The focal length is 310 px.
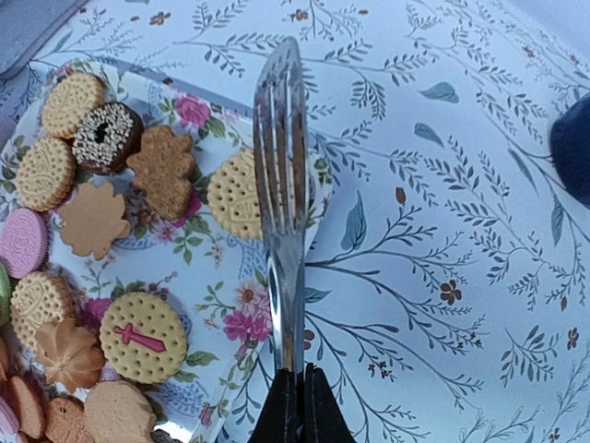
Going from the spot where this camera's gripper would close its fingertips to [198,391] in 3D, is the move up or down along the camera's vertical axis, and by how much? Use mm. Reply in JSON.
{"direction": "down", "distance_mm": 36}

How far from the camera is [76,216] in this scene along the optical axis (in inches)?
5.54

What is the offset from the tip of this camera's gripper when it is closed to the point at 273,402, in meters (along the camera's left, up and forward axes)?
(0.007, 0.005, -0.022)

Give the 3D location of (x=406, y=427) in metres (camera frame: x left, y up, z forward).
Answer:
(-0.063, -0.118, 0.144)

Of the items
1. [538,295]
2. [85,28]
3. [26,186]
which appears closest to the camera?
[26,186]

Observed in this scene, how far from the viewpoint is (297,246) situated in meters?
0.083

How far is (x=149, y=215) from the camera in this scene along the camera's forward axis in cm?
15.8

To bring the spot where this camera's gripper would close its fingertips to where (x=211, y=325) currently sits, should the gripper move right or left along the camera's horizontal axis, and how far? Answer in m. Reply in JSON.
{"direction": "left", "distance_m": 0.044}

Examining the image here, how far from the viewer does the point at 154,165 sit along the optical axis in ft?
0.499

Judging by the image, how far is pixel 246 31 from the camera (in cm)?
19.2

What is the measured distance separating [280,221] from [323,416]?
5.1 cm

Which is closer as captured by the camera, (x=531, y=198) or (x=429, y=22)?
(x=531, y=198)

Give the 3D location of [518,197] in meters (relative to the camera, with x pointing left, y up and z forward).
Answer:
(-0.153, 0.016, 0.179)

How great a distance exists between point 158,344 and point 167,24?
0.217 metres

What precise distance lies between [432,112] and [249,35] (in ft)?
0.444

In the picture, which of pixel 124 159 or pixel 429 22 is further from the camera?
pixel 429 22

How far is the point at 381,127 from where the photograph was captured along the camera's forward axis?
0.181 meters

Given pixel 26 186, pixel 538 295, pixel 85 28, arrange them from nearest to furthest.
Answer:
pixel 26 186 < pixel 538 295 < pixel 85 28

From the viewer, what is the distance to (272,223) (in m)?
0.085

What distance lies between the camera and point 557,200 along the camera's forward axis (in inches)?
7.13

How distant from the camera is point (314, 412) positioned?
6.7 cm

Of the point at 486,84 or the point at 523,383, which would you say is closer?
the point at 523,383

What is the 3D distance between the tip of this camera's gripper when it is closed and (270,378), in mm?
62

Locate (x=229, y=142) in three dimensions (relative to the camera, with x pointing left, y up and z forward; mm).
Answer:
(37, 43, 170)

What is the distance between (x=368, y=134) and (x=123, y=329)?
17.4 cm

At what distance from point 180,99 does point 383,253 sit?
0.464ft

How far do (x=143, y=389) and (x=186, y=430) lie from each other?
3.2 centimetres
